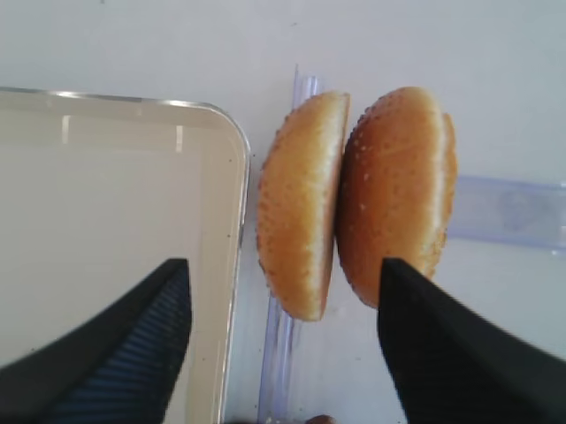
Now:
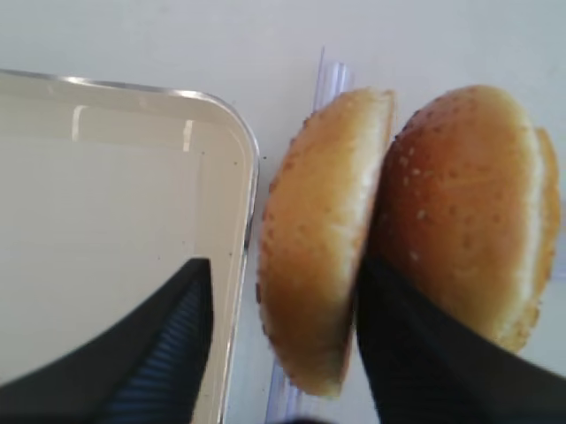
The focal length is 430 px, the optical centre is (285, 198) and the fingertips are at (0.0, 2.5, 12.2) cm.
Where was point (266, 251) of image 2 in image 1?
[263, 208]
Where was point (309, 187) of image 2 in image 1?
[291, 158]
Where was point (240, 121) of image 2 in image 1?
[233, 123]
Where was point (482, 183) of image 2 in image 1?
[404, 150]
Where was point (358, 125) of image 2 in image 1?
[324, 116]
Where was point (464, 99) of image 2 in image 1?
[396, 96]
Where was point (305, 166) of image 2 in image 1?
[288, 145]
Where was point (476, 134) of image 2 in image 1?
[401, 118]
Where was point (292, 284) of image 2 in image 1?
[284, 226]
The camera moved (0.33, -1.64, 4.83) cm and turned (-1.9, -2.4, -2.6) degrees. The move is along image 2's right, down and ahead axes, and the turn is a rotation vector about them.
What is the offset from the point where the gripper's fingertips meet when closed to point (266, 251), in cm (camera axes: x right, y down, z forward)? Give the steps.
Same point in image 1: (263, 208)
Lens distortion: small
Corrected for the turn = (263, 208) rotated by (1.9, 2.4, 2.6) degrees = (281, 193)
Disparity in y = 193 - 251 = -58 px
Pixels from centre = 193 - 198 = -5 px
Depth = (focal length * move down - pixels from centre * move ahead) / disparity = (430 * (-1.64) - (-5) * 4.83) / (-58) = (-705.2 - (-24.15)) / (-58) = -681.05 / (-58) = 11.7 cm
Right of the camera = (x - centre x) * depth / focal length = (266 - 285) * 11.7 / 430 = -0.5 cm
Down from the camera = (y - centre y) * depth / focal length = (251 - 198) * 11.7 / 430 = 1.4 cm
From the fingertips = (right, down, depth) - fingertips = (-0.5, 1.4, 11.7) - (0.0, 2.5, 12.2) = (-0.5, -1.1, -0.5) cm
Between the fingers? maybe
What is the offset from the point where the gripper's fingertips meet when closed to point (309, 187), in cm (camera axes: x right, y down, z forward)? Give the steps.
Same point in image 1: (291, 158)
Lens distortion: small
Corrected for the turn = (291, 158) rotated by (1.9, 2.4, 2.6) degrees = (311, 144)
Disparity in y = 144 - 187 = -43 px
Pixels from centre = 144 - 198 = -54 px
Depth = (focal length * move down - pixels from centre * move ahead) / disparity = (430 * (-1.64) - (-54) * 4.83) / (-43) = (-705.2 - (-260.82)) / (-43) = -444.38 / (-43) = 10.3 cm
Right of the camera = (x - centre x) * depth / focal length = (309 - 285) * 10.3 / 430 = 0.6 cm
Down from the camera = (y - centre y) * depth / focal length = (187 - 198) * 10.3 / 430 = -0.3 cm
From the fingertips = (right, down, depth) - fingertips = (0.6, -0.3, 10.3) - (0.0, 2.5, 12.2) = (0.6, -2.8, -1.9) cm
Between the fingers? no
